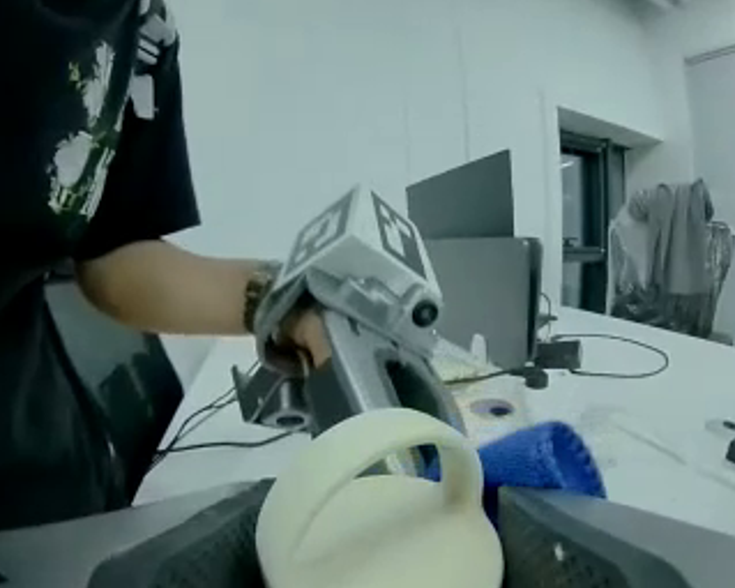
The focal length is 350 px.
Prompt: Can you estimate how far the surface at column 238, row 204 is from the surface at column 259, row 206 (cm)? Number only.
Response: 8

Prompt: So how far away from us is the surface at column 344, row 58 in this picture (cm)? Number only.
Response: 137

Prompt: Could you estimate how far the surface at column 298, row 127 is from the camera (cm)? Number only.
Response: 137

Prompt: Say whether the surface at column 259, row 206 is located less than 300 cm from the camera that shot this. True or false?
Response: True

